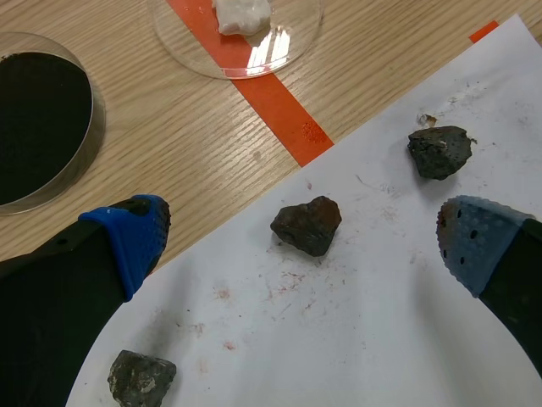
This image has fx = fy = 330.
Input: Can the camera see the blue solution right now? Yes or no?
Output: no
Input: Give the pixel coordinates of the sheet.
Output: (356, 340)
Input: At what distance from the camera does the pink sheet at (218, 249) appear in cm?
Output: I can't spot any pink sheet.
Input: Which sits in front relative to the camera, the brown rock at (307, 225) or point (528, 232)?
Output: Point (528, 232) is closest.
